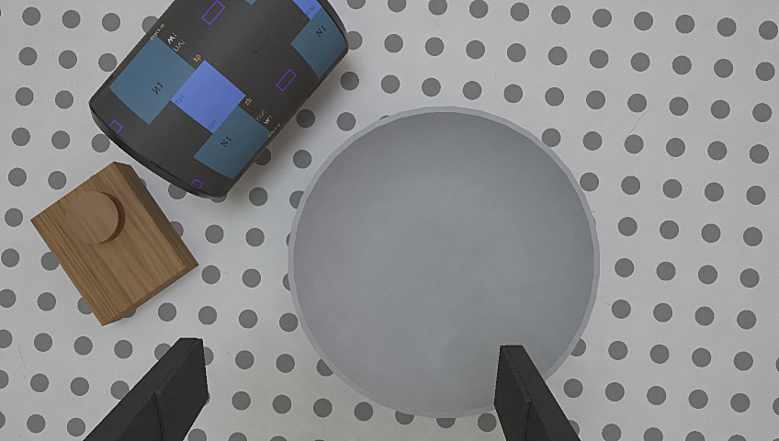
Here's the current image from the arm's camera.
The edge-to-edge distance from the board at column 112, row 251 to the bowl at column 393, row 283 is 6.4 centimeters.
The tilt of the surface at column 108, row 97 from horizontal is 25 deg.
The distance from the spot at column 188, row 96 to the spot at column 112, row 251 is 11.4 centimeters.
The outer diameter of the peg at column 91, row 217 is 2.9 centimeters.
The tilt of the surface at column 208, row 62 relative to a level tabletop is 14 deg.
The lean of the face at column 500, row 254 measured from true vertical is 90 deg.
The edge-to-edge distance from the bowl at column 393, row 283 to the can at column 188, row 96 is 2.8 centimeters.
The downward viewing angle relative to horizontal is 89 deg.
